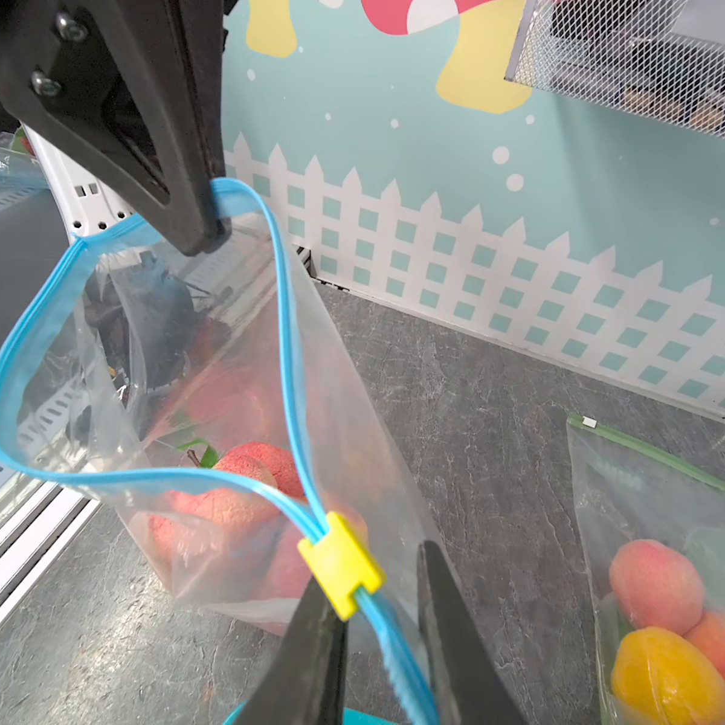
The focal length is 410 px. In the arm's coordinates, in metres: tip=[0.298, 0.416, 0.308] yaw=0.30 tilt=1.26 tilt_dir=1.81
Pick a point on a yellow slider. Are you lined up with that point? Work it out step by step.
Yellow slider: pixel (341, 565)
Where the gripper would land, going straight down: (381, 582)
Gap right in the image ≈ -0.011 m
Gap up in the image ≈ -0.005 m, ignoring height (the point only appears above the landing spot because of the viewpoint)
Image right, in the arm's axes = (cos(yaw), sin(yaw)) = (cos(0.30), sin(0.30)) = (0.955, 0.296)
Image up, in the arm's axes = (-sin(yaw), cos(yaw)) = (-0.296, 0.955)
Move = gap right × image right + gap up × image up = -0.011 × (0.955, 0.296) + (-0.005) × (-0.296, 0.955) = (-0.009, -0.008) m
Target = tip + move = (0.298, 0.416) + (-0.009, -0.008) = (0.289, 0.408) m
Length of the move = √((-0.009)² + (-0.008)²) = 0.012 m
Lined up (within 0.02 m)? 0.012 < 0.02, so yes
